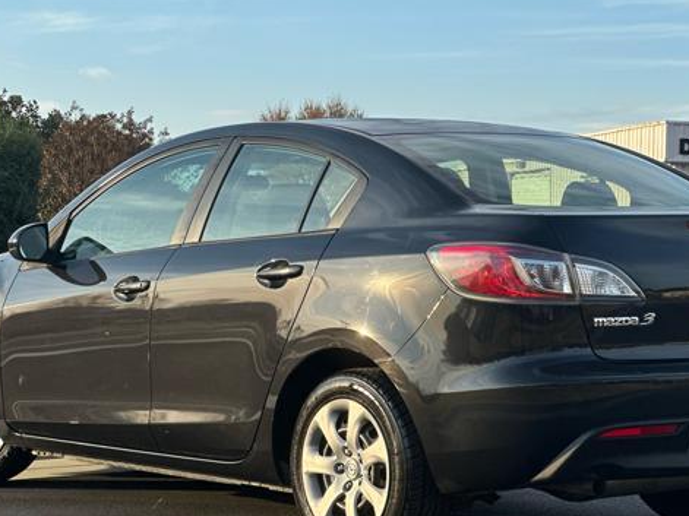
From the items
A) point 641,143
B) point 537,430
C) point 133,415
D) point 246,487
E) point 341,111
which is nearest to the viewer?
point 537,430

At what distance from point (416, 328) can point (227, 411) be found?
103cm

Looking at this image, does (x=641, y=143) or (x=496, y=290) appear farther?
(x=641, y=143)

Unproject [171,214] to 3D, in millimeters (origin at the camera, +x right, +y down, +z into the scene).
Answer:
(-751, -191, 5708)

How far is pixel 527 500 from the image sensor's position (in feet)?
20.4

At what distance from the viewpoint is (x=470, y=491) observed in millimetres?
4494

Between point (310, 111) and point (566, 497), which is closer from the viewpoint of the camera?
point (566, 497)

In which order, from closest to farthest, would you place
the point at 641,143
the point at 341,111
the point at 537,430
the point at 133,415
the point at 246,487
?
the point at 537,430
the point at 133,415
the point at 246,487
the point at 641,143
the point at 341,111

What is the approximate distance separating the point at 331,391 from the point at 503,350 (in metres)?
0.74

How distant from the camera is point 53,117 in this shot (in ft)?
194

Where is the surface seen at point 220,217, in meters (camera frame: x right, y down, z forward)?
(-0.52, -0.17, 5.49)

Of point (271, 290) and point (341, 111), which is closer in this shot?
point (271, 290)

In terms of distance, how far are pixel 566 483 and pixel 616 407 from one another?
11.9 inches

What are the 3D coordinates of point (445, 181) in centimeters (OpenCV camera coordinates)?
(37, -28, 488)

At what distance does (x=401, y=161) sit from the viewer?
16.4 ft

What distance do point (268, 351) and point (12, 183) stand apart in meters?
22.4

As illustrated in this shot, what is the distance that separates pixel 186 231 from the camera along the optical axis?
5.58m

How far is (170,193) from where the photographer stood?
19.0 ft

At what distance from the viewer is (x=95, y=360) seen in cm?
571

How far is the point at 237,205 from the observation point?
5454mm

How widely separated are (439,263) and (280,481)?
1.17m

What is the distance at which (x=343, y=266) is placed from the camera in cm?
484

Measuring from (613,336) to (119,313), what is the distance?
221cm
